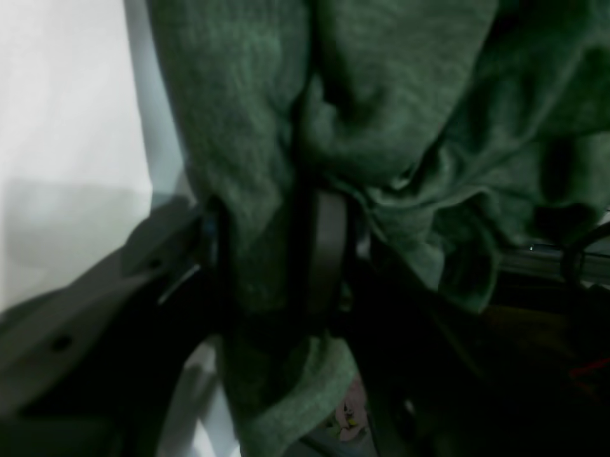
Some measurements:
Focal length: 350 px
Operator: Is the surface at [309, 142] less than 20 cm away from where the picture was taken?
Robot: Yes.
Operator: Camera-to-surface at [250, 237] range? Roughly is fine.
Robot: 9 cm.
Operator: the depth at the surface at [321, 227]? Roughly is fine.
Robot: 9 cm.
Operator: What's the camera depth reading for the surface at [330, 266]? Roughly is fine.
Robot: 9 cm.
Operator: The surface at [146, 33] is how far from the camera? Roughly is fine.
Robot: 9 cm.
